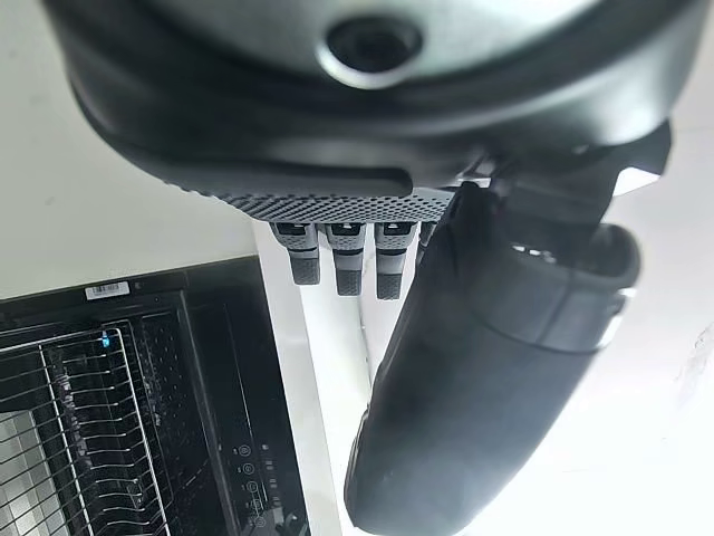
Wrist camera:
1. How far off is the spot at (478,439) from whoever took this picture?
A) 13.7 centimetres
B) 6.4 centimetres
B)
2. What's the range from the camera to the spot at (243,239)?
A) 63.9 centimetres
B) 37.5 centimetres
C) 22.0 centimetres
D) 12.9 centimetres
B)
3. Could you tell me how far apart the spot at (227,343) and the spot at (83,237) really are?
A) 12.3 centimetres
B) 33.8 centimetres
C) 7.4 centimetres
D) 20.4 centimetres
D)
